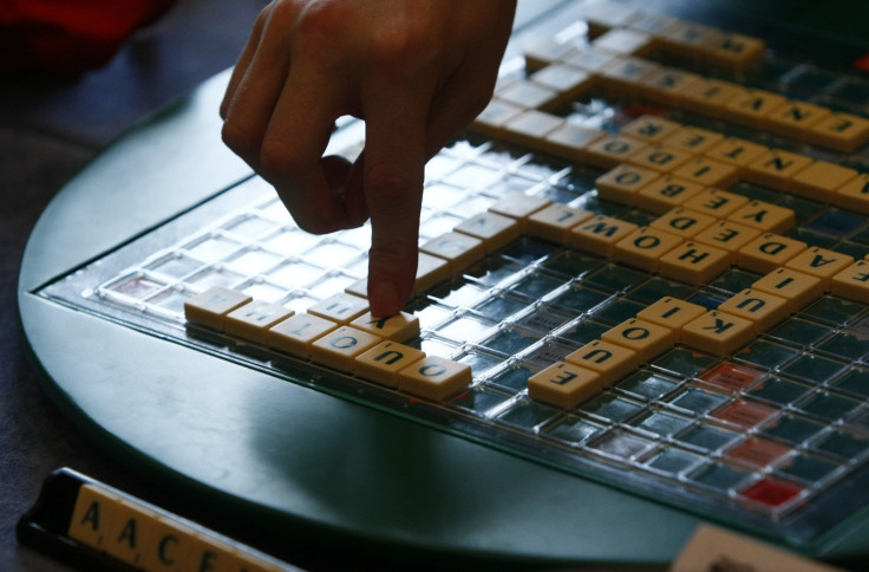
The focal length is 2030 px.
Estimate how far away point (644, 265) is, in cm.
67.8
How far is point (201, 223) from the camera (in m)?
0.739
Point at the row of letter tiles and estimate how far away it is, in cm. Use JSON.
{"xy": [335, 339], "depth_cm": 64.1}
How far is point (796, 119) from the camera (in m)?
0.762
